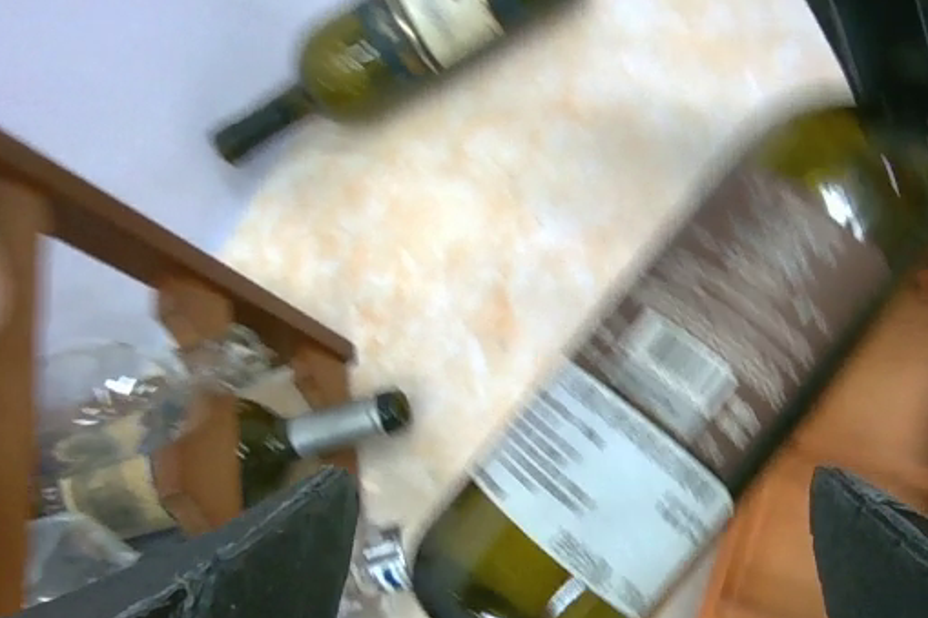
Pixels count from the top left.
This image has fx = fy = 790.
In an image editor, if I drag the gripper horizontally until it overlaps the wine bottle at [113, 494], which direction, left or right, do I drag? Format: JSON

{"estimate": "left"}

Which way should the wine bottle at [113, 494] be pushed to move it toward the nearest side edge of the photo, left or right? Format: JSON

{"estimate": "left"}

